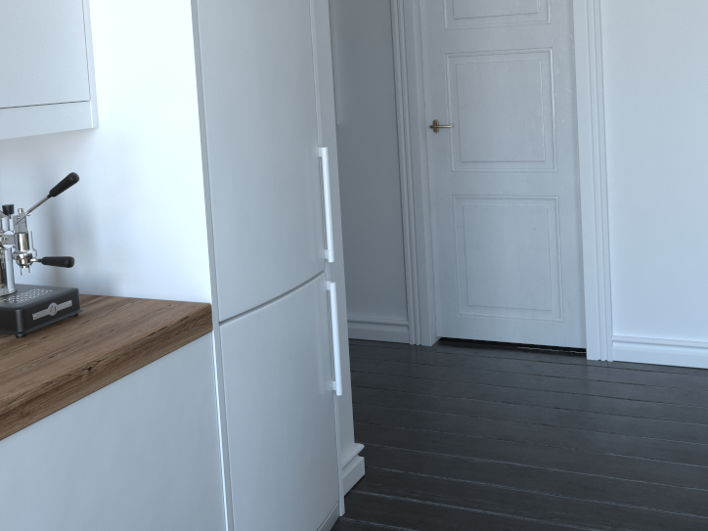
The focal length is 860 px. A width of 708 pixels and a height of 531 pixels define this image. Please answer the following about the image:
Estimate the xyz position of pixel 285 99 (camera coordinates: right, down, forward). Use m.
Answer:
(-0.20, -0.48, 2.46)

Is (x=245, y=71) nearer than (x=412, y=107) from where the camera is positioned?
Yes

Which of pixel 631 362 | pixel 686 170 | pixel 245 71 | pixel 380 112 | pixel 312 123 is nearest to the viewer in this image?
pixel 245 71

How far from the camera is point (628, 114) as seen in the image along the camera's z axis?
3828 millimetres

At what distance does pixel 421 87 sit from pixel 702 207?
146 centimetres

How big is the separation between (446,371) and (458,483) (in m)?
1.08

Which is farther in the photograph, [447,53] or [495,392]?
[447,53]

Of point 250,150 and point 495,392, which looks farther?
point 495,392

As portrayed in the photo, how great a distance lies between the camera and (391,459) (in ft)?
11.0

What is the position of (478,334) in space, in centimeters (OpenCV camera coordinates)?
(64, 35, 448)

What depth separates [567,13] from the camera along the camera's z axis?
12.7ft

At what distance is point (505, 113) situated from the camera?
4.14m

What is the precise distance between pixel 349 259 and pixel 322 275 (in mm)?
1902

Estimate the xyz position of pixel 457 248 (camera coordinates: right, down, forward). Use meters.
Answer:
(0.53, -0.08, 4.42)

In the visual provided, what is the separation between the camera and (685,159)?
3.76 meters

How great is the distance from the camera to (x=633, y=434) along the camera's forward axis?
11.0ft

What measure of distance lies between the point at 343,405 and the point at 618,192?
1.71 metres

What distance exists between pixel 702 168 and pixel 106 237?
8.63 ft

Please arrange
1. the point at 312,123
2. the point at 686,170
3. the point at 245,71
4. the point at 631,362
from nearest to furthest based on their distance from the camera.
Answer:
the point at 245,71 < the point at 312,123 < the point at 686,170 < the point at 631,362

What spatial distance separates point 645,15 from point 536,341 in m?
1.68

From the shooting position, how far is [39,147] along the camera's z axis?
7.87 ft

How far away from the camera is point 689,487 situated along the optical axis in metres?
2.96

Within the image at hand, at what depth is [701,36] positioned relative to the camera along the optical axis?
3.60m
